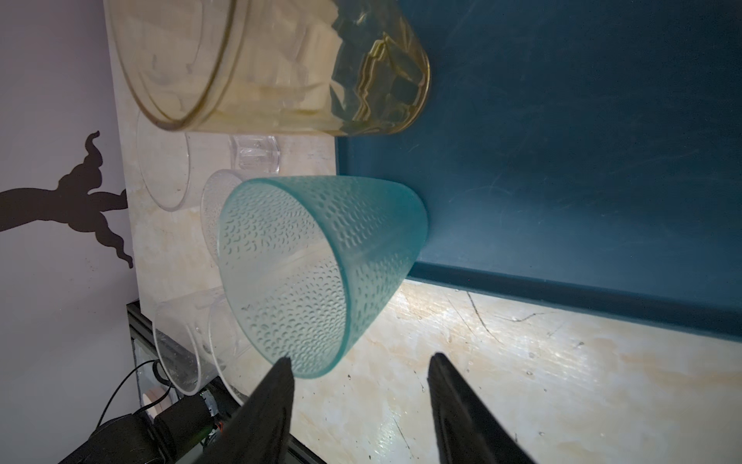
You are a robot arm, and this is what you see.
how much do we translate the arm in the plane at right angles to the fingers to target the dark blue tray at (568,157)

Slide 111 millimeters right and 55 millimeters up.

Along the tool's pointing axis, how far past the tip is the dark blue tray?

80 millimeters more.

